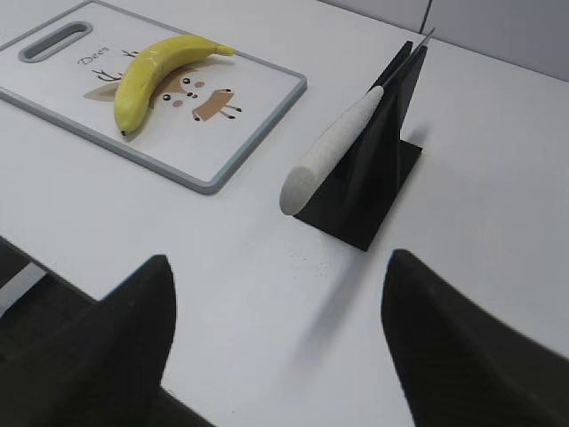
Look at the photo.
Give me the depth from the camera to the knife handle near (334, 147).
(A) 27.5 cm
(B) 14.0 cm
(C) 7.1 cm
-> A
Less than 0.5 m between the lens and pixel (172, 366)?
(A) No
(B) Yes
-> B
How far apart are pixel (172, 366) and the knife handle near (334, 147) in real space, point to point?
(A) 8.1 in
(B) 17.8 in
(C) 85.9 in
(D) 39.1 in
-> A
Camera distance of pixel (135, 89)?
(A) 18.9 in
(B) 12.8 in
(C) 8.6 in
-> A
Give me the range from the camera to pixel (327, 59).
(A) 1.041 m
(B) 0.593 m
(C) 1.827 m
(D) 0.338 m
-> B
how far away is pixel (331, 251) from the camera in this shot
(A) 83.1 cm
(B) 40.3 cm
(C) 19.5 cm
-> B
